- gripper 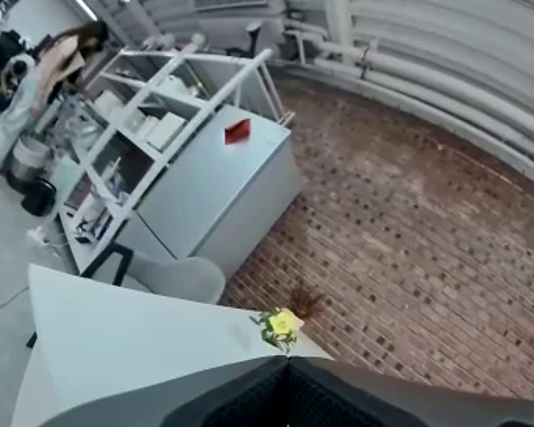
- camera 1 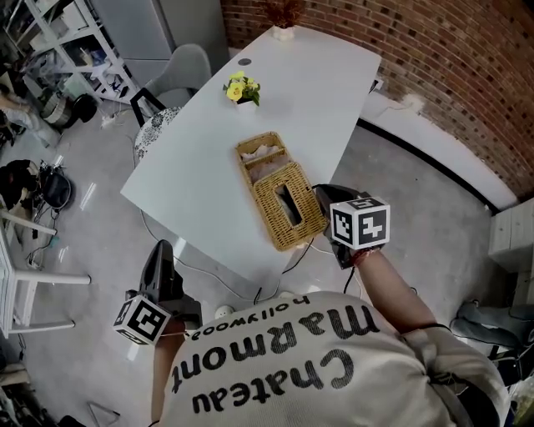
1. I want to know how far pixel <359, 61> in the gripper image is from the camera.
The depth is 1.71 metres.
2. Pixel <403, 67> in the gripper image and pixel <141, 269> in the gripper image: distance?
The distance is about 1.98 metres.
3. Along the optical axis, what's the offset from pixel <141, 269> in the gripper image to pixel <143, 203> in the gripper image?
Pixel <143, 203> in the gripper image is 0.36 metres farther back.
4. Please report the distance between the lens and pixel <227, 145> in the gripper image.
About 1.28 metres from the camera.
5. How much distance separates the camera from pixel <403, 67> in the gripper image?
About 1.36 metres from the camera.
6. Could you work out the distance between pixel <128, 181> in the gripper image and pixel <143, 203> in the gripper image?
Somewhere around 0.51 metres.
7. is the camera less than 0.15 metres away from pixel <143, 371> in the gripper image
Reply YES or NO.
NO
